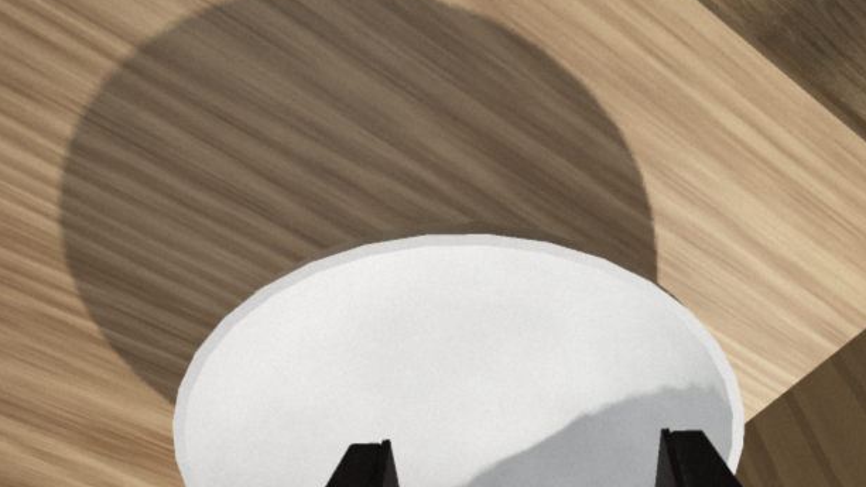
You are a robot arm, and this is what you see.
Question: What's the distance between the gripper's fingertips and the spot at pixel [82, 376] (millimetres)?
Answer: 173 mm

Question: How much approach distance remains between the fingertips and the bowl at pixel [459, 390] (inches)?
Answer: 3.3 in

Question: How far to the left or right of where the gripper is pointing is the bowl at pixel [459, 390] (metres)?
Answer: Left by 0.018 m

